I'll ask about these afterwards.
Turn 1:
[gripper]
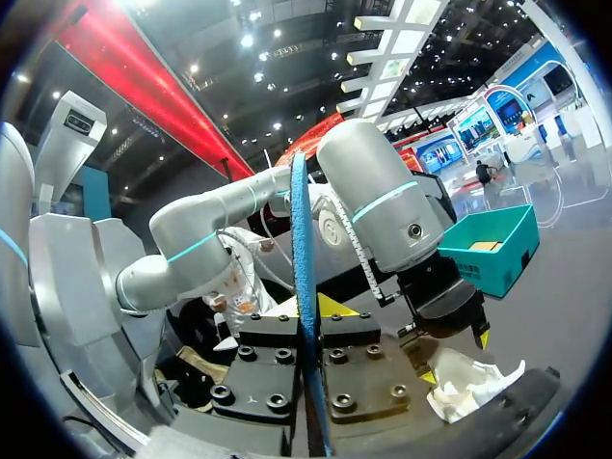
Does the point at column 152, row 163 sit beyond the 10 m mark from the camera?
No
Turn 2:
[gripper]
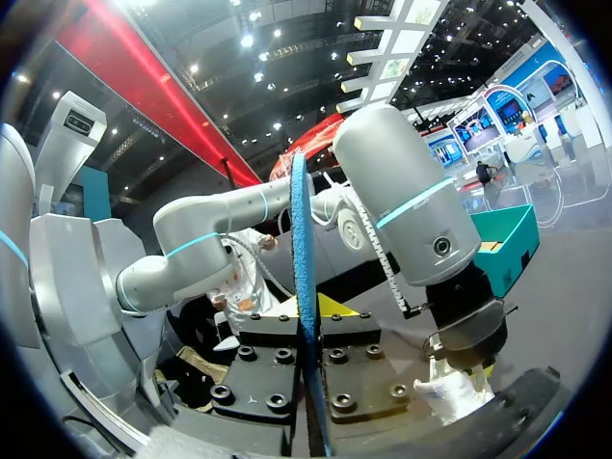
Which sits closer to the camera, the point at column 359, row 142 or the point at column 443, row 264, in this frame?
It looks like the point at column 443, row 264 is nearer.
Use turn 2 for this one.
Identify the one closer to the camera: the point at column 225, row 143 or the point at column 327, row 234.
The point at column 327, row 234 sits closer.
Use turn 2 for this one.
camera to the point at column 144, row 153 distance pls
The point at column 144, row 153 sits about 4.32 m away.
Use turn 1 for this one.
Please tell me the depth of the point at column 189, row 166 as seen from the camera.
Around 5.83 m.
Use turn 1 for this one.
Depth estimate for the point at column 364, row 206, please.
The depth is 0.21 m.
